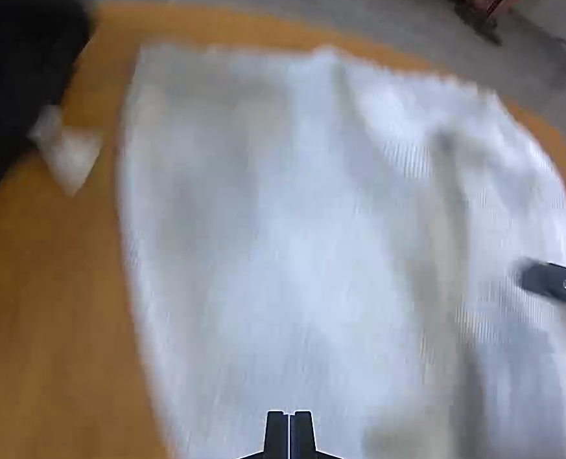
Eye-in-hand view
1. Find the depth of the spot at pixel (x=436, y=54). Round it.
164 cm
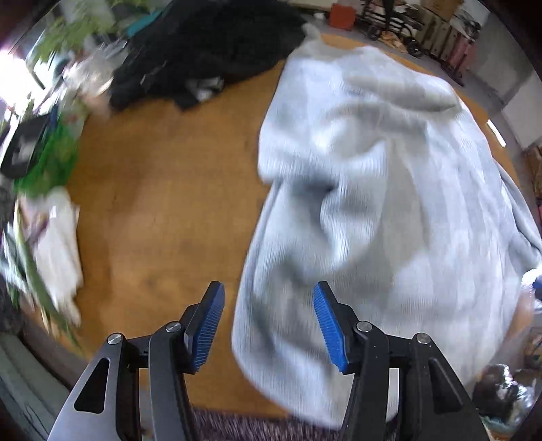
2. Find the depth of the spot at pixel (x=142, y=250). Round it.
18 cm
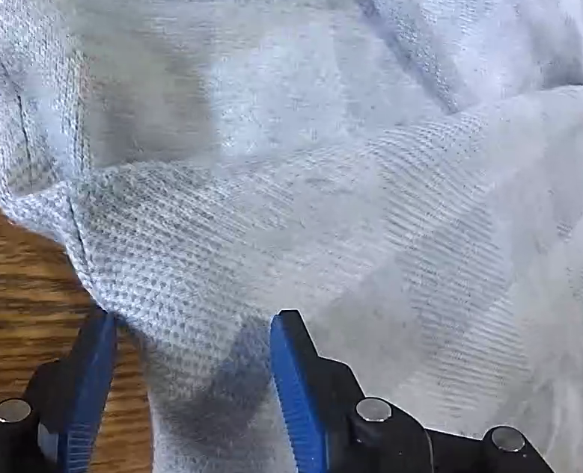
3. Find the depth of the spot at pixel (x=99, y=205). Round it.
11 cm
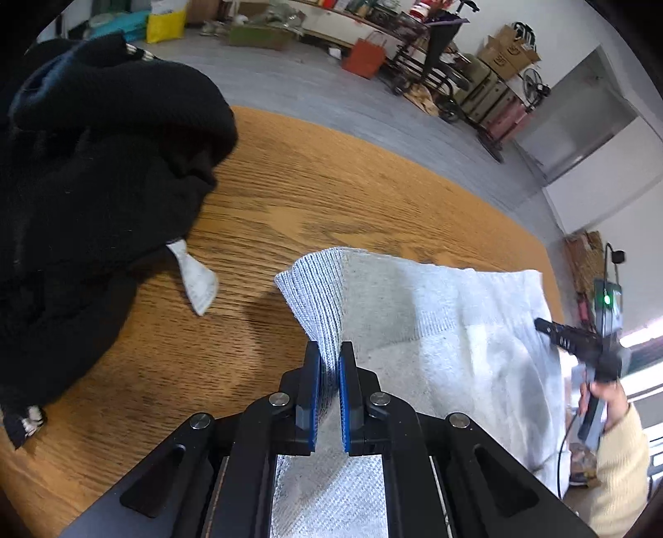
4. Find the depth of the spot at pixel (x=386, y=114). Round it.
129 cm
